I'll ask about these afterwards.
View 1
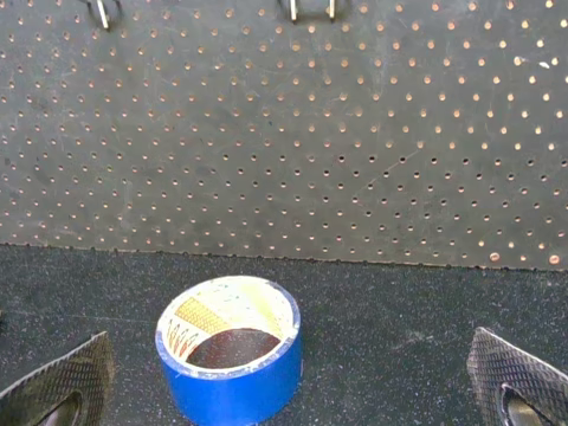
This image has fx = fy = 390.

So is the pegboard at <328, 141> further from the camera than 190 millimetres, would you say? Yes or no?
Yes.

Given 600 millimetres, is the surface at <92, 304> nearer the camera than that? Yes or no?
Yes.

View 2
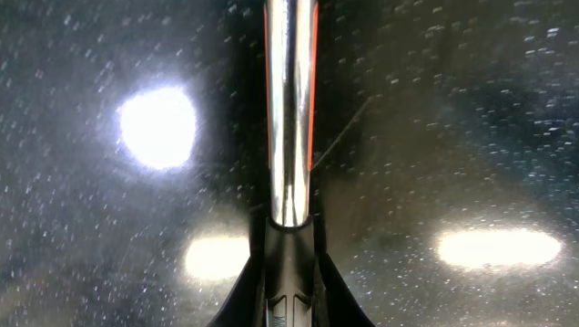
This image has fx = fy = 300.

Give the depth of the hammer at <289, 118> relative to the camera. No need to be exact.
The camera is 65 millimetres from the hammer at <289, 118>.

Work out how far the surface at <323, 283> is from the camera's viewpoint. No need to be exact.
Estimated at 76 millimetres.

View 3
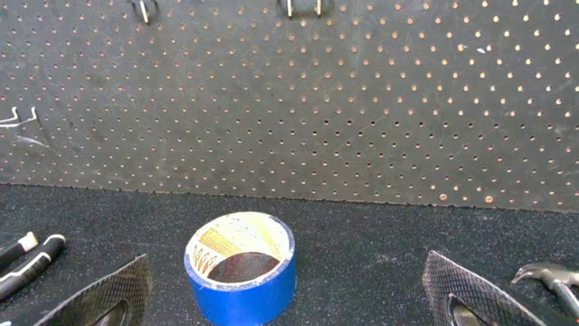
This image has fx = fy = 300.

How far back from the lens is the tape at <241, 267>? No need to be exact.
It's about 290 millimetres away.

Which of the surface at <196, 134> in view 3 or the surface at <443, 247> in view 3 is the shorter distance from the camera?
The surface at <443, 247> in view 3 is closer.

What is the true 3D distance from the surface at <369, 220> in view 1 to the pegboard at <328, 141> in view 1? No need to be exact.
Roughly 83 millimetres in a straight line.

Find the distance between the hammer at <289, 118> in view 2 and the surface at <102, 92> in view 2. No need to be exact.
The distance is about 44 millimetres.

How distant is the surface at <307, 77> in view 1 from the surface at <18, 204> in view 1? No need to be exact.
About 328 millimetres.

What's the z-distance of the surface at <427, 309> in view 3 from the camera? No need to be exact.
About 244 millimetres from the camera.

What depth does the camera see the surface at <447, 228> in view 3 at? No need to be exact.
Somewhere near 327 millimetres.

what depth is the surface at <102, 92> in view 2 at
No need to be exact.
Estimated at 68 millimetres.

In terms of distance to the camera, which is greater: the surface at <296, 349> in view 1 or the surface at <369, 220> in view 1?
Farther: the surface at <369, 220> in view 1

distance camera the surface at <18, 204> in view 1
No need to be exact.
I'd estimate 409 millimetres.

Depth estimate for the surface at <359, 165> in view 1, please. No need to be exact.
That's 334 millimetres.

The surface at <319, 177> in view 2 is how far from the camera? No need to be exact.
I'd say 79 millimetres.

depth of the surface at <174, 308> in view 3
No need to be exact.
It's roughly 255 millimetres from the lens.

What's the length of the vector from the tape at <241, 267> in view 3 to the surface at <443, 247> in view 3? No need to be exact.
Roughly 207 millimetres in a straight line.

